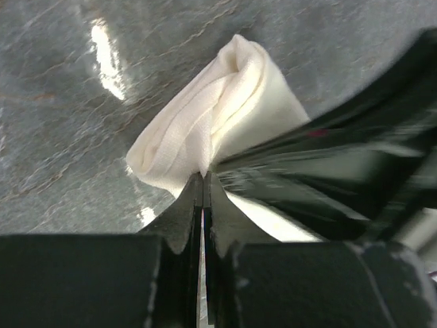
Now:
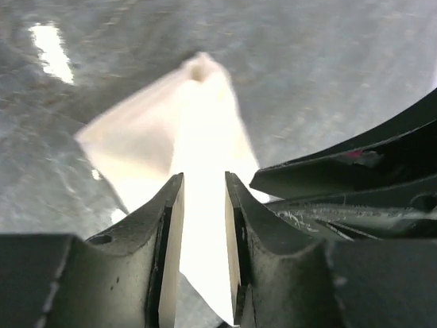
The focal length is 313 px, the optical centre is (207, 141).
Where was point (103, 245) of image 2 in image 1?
on the gripper
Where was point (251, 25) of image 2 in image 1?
[323, 45]
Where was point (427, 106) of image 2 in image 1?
moved
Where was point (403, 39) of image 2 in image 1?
out of view
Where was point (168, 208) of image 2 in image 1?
on the gripper
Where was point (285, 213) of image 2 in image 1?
moved
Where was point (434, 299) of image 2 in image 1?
on the gripper
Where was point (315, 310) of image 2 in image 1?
on the gripper
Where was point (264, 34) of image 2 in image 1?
[334, 55]
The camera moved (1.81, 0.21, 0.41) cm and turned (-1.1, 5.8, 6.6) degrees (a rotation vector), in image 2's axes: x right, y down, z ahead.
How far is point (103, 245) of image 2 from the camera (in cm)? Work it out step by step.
In image 1: it moves with the camera, so can't triangulate
Estimated depth ≈ 6.8 cm
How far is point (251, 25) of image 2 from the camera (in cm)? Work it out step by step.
In image 1: (323, 45)
Lens distortion: small
Without the rotation = (323, 45) rotated by (1.1, -5.8, -6.6) degrees = (277, 31)
Disparity in x = 277 - 251 = 26 px
Pixels from centre = 277 - 207 = 70 px
Depth = (focal length × move right - pixels from centre × move ahead) / disparity = (313 × 1.81 - 70 × 0.41) / 26 = (566.53 - 28.7) / 26 = 537.83 / 26 = 20.7 cm
